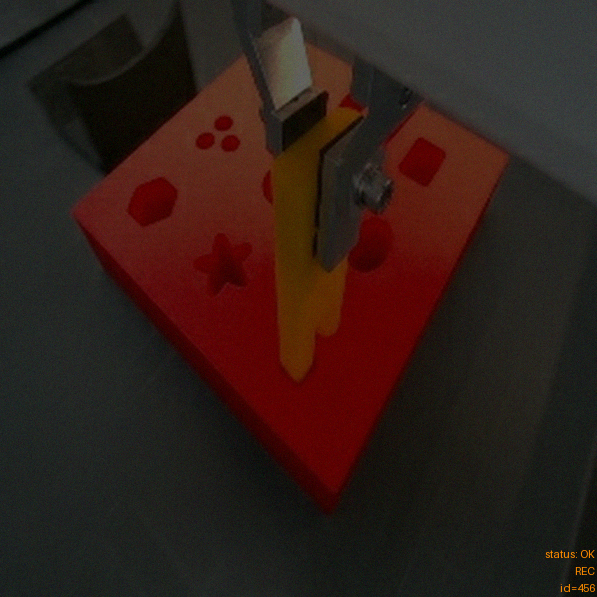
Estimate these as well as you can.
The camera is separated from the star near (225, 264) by 24.9 cm.
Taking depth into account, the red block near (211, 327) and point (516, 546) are 19.7 cm apart.
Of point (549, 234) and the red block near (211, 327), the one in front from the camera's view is the red block near (211, 327).
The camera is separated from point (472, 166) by 26.3 cm.
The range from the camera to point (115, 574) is 20.2 cm.
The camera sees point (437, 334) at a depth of 26.1 cm.
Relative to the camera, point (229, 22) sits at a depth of 44.7 cm.
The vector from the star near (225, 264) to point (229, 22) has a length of 31.2 cm.
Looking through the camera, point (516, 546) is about 20.4 cm away.
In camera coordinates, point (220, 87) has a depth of 30.6 cm.
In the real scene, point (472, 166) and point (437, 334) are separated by 9.5 cm, point to point.
